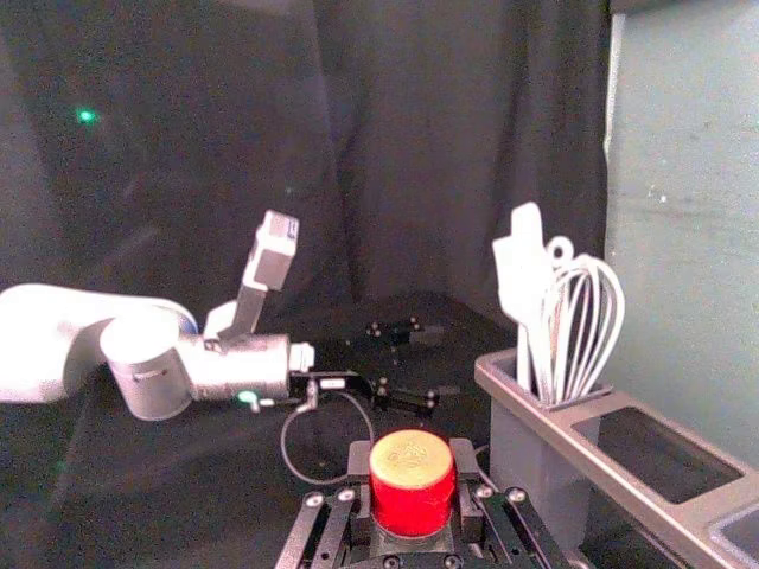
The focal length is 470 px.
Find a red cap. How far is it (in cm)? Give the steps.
Location: (412, 479)
Edges: (412, 429), (412, 537)
Apparent size = 537 − 429 = 108 px
True size ≈ 2.7 cm
Depth = focal length × true size ÷ apparent size = 470 × 2.7 ÷ 108 = 11.8 cm
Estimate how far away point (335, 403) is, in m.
0.561
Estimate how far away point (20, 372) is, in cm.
36.6
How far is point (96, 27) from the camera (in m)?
0.640
